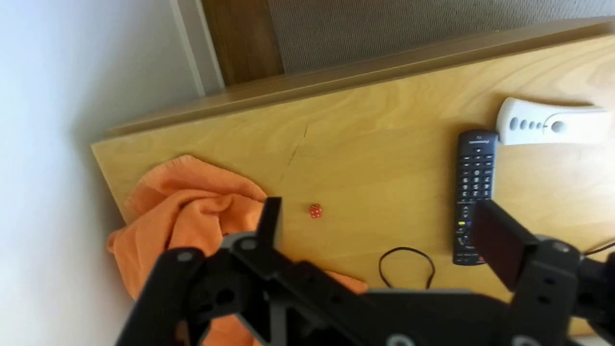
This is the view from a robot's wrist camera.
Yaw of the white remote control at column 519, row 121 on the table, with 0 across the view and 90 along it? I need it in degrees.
0°

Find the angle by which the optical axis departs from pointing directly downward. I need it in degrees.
22°

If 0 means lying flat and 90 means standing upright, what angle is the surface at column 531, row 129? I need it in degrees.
3°

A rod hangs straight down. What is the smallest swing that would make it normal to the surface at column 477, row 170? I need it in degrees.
6°

